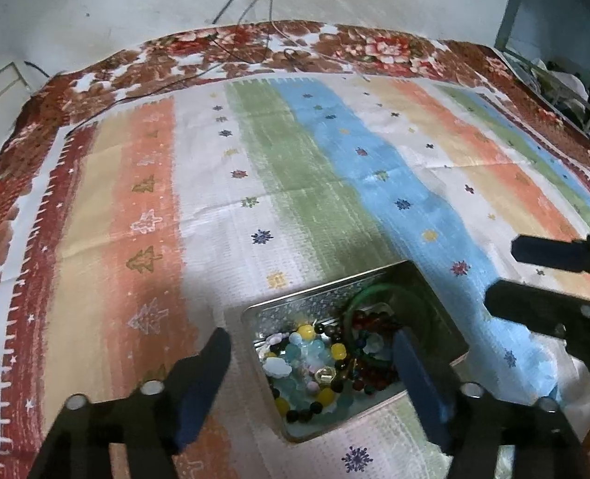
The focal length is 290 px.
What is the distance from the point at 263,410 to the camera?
0.19 m

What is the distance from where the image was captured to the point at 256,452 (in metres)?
0.17

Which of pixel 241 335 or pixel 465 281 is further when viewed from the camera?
pixel 465 281

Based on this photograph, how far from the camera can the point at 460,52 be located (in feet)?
2.85

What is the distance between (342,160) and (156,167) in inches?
11.01

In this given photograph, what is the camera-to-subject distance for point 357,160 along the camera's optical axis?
0.41 meters

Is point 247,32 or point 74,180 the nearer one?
point 74,180

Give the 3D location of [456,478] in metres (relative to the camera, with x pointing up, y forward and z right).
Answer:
(-0.049, 0.036, 0.033)

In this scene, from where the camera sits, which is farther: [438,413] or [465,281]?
[465,281]

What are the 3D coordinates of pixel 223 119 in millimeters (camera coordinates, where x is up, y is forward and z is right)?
(221, 480, -132)

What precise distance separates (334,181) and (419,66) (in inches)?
31.46

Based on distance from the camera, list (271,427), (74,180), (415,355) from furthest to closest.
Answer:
(74,180) → (271,427) → (415,355)

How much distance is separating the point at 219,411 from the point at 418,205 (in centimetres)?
33.4

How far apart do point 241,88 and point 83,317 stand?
1.785ft

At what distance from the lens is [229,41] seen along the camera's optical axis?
0.77 m

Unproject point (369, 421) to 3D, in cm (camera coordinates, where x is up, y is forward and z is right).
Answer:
(-14.5, 18.9, 5.8)

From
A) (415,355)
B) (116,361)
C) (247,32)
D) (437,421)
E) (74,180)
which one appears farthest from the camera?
(247,32)

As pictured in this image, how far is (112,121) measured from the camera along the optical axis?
0.49 metres

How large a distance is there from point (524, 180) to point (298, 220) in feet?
1.61

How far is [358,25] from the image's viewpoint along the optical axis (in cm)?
85.4

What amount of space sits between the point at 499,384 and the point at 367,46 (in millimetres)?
1012

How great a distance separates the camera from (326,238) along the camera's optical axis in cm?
31.4

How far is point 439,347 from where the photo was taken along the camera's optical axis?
0.19 metres
